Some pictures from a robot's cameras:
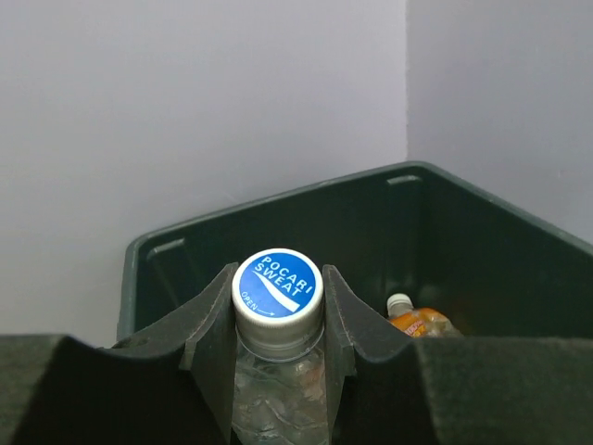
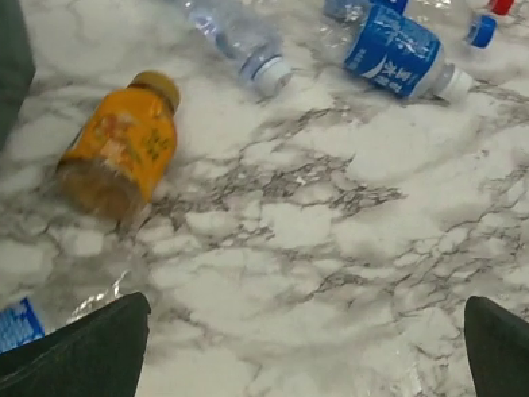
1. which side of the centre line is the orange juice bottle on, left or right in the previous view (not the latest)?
right
